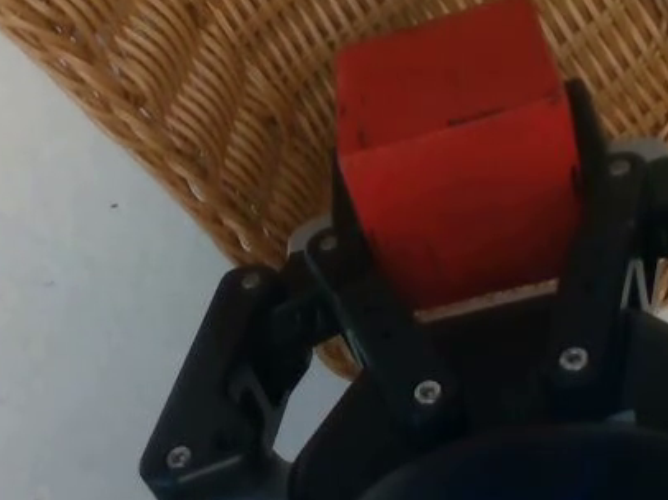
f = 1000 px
### depth of the spot at <158, 222>
Give it in centimeters. Round it. Leave out the unit.
41

### What's the range from the camera to the spot at <316, 142>, in centimeters? Round it. Leave out the unit.
38

### How far does the spot at <578, 51> sit from the spot at <326, 134>, in centimeters? Round it. Leave out the unit.
9

### Checking: how far is the spot at <104, 489> from my camera right now, in centimeters? Round it. Leave out the unit.
49

### What depth would a depth sensor at the camera report for the spot at <578, 51>, in centimeters? Round it. Leave out the unit.
36

### What's the distance to the spot at <167, 45> from the camera position, in centimeters? Round it. Leave out the unit.
33

